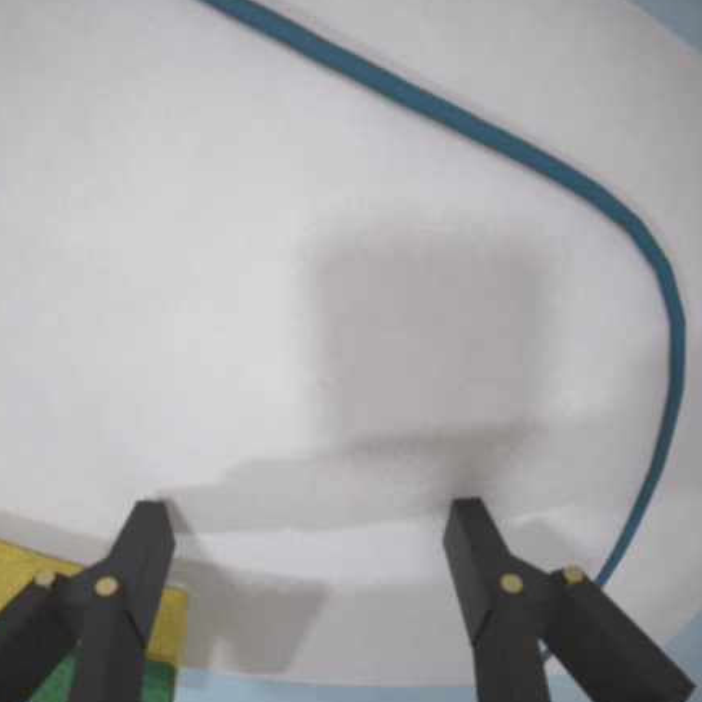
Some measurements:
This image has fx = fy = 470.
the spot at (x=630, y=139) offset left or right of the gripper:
Right 6.7 centimetres.
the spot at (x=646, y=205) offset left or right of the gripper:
Right 7.4 centimetres.
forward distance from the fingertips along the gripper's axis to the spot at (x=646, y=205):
0.5 centimetres.
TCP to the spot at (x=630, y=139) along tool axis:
0.5 centimetres.
